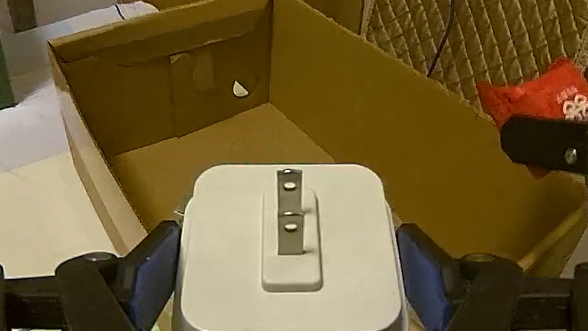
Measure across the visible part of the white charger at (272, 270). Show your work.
True size: about 5.4 cm
Edge pixels: (179, 270), (400, 270)
Size in the image = 400 - 179 = 221 px
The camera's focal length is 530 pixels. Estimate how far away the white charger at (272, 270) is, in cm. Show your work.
Distance from the camera = focal length * true size / size in the image = 530 * 5.4 / 221 = 13.0 cm
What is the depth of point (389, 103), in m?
0.392
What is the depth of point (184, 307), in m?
0.115
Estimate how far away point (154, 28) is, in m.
0.419
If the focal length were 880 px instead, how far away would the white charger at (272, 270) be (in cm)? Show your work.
Distance from the camera = focal length * true size / size in the image = 880 * 5.4 / 221 = 21.5 cm
